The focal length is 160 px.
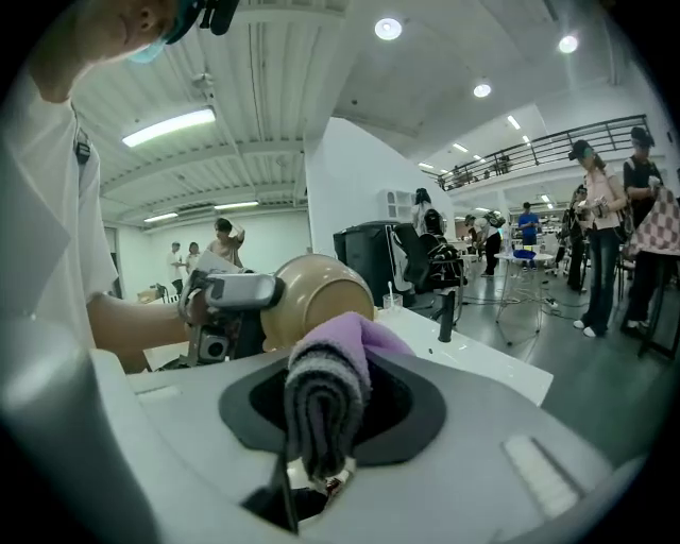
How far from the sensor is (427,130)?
15.866ft

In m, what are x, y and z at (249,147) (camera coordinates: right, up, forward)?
(-1.319, 1.818, 1.952)

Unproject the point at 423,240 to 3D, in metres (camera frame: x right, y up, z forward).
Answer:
(0.958, 0.277, 1.618)

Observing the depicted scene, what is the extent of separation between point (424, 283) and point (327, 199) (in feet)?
4.902

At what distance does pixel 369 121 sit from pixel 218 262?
24.366ft

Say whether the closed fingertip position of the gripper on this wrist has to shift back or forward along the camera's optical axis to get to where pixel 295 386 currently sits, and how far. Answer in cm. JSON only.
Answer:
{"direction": "back", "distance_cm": 3.7}

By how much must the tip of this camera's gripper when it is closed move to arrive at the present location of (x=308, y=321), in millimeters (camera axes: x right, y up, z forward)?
(-12, 13, 4)

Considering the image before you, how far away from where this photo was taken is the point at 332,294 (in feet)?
0.392

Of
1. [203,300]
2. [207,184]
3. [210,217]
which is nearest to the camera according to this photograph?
[203,300]

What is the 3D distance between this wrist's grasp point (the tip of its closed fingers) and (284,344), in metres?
0.039

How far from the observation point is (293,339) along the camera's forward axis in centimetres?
11.3

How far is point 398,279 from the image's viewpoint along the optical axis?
173.5 cm

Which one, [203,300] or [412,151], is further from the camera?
[412,151]

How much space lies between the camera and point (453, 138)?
4.569 m

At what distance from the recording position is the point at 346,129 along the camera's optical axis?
8.919 feet

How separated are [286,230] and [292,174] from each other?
7.025 ft

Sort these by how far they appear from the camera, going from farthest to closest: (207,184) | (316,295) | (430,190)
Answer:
(430,190), (207,184), (316,295)

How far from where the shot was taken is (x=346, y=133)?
2714mm

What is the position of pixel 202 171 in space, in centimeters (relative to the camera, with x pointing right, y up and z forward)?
(-258.0, 183.2, 231.3)

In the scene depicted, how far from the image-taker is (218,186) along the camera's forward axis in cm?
309.6

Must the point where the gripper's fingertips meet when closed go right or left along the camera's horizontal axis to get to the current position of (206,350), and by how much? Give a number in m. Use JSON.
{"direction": "left", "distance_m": 0.138}

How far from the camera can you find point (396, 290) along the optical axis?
174.0 cm

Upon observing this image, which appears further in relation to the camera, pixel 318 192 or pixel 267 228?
pixel 267 228

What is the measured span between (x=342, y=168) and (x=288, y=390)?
3248 millimetres

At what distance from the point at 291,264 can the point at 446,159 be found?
1007.6 cm

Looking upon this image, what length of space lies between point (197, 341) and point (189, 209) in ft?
18.480
